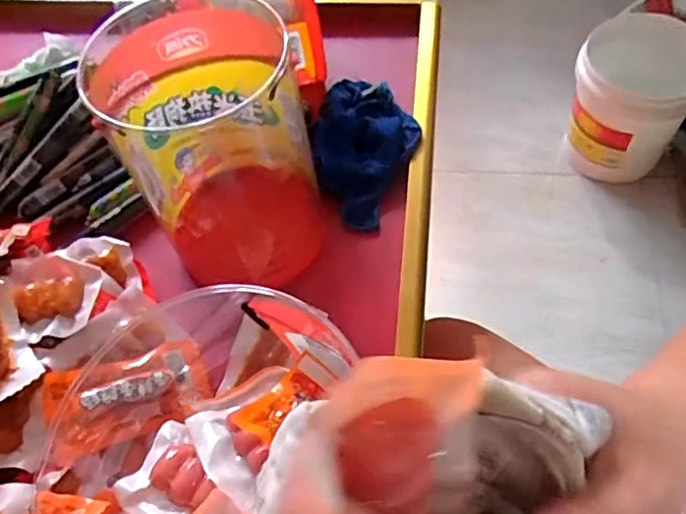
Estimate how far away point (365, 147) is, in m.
0.531
